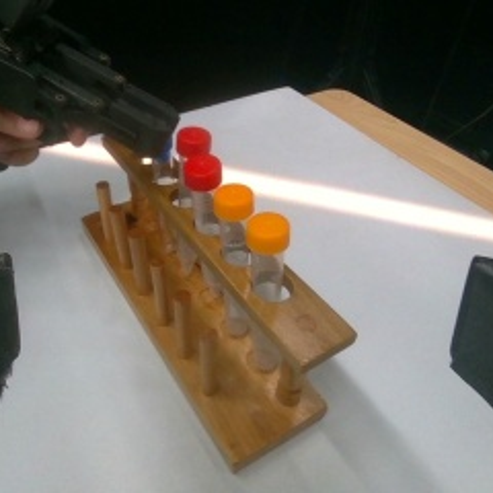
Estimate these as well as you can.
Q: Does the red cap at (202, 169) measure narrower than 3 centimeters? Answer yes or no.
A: Yes
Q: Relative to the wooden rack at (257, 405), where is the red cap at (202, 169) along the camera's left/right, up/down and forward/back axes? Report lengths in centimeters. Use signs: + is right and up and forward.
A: -3.4, 13.4, -2.8
